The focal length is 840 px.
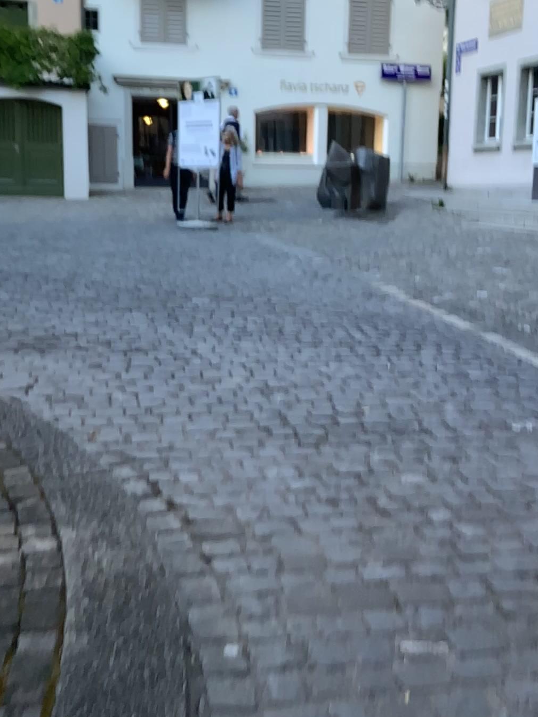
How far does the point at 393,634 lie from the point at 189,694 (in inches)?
27.0

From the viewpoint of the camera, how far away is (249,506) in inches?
124

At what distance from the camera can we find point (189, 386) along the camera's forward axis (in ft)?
15.0

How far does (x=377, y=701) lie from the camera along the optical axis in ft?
6.83

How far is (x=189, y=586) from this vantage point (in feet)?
8.24

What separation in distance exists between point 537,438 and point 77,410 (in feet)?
7.21

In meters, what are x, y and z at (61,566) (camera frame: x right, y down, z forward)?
(-0.57, 0.57, 2.38)

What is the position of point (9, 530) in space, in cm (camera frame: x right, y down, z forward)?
(-77, 51, 256)

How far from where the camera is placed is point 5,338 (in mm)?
4986

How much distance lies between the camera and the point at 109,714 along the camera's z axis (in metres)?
1.80

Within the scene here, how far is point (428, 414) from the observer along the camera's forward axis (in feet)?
14.3

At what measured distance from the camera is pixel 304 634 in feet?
7.63

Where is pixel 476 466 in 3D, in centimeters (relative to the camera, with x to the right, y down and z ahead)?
(90, 47, 370)

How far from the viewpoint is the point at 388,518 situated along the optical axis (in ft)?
10.2

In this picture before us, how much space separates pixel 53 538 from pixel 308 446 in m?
1.54
